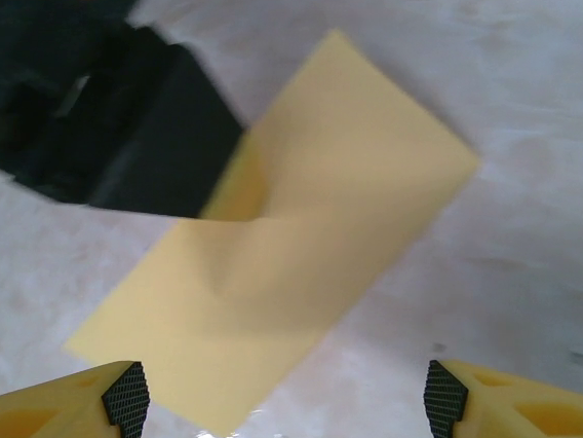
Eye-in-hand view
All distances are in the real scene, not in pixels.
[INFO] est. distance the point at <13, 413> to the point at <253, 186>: 11.0 cm
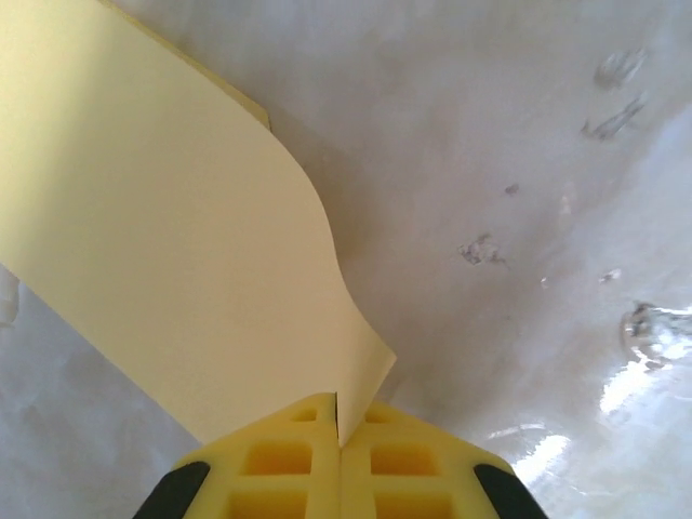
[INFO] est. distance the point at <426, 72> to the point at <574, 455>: 9.9 cm
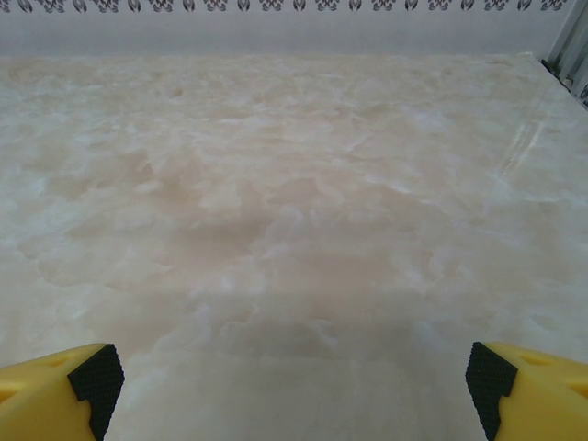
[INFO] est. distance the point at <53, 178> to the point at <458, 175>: 29.5 cm
